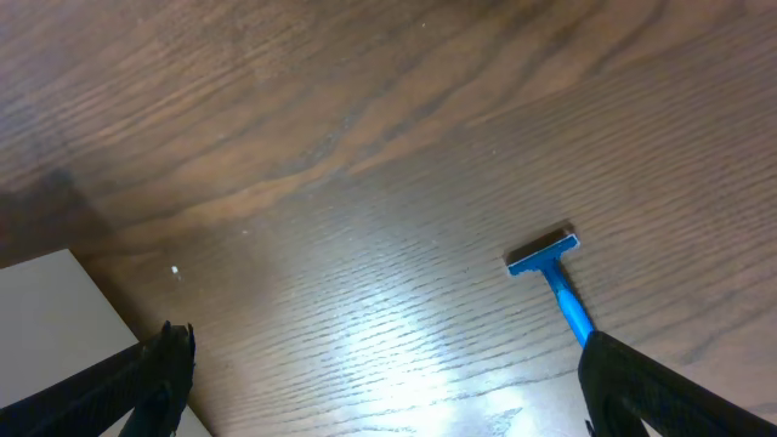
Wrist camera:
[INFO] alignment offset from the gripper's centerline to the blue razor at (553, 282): 94 mm to the right; 54 mm down.
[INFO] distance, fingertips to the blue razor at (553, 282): 157 mm.
